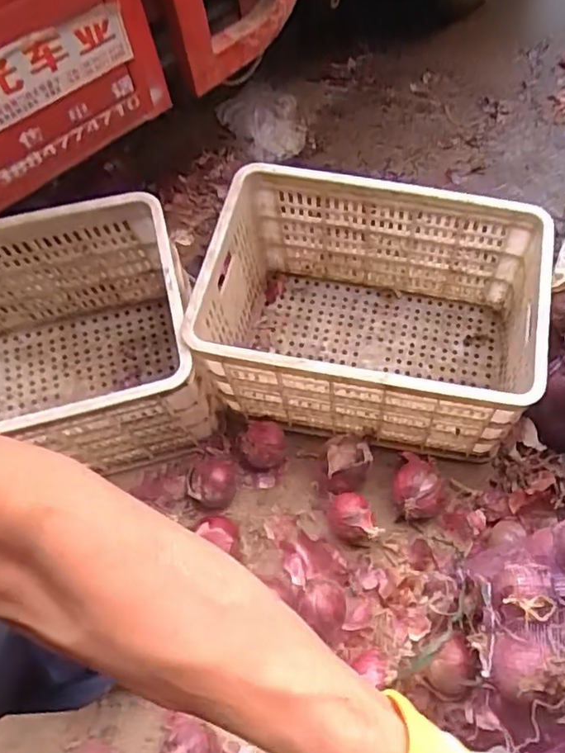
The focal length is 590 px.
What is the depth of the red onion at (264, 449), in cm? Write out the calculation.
Endpoints: (262, 419), (262, 472)
Physical size ≈ 9.4 cm
Size in pixels = 472 − 419 = 53 px
Depth = focal length × physical size / size in pixels = 590 × 9.4 / 53 = 104.6 cm
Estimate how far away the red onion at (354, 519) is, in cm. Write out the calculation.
Endpoints: (337, 493), (365, 546)
Physical size ≈ 10.0 cm
Size in pixels = √((365 − 337)² + (546 − 493)²) = 60 px
Depth = focal length × physical size / size in pixels = 590 × 10.0 / 60 = 98.3 cm
